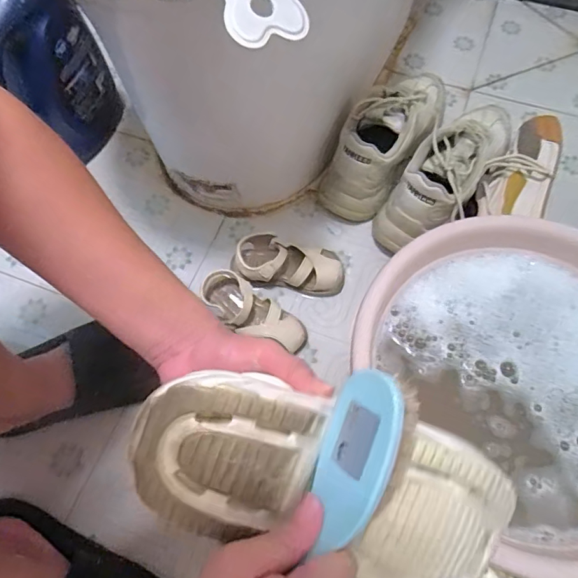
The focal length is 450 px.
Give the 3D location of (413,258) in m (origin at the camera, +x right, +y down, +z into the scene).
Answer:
(0.144, -0.035, 0.522)

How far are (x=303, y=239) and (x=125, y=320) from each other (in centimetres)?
37.7

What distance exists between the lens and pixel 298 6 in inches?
12.83

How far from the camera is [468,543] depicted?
0.30 m

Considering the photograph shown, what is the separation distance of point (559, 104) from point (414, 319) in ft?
1.79

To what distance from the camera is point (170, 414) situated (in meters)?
0.27

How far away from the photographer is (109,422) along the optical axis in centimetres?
56.3

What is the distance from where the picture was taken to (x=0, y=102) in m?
0.30

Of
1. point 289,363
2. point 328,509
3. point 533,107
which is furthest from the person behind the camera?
point 533,107

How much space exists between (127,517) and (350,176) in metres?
0.51

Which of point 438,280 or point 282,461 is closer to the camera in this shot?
point 282,461

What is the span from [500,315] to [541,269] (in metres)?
0.08

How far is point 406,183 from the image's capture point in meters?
0.59

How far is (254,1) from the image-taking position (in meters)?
0.32

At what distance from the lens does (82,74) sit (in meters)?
0.66

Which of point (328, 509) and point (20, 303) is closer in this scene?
point (328, 509)

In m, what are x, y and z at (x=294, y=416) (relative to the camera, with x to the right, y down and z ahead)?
(0.003, 0.076, 0.270)

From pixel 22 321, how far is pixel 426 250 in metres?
0.55

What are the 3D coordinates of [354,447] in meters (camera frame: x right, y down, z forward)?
(0.039, 0.095, 0.270)

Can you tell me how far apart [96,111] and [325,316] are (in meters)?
0.48

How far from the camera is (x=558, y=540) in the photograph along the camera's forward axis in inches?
16.38

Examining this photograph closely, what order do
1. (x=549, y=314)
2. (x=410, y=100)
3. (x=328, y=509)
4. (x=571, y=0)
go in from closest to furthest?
1. (x=328, y=509)
2. (x=549, y=314)
3. (x=410, y=100)
4. (x=571, y=0)
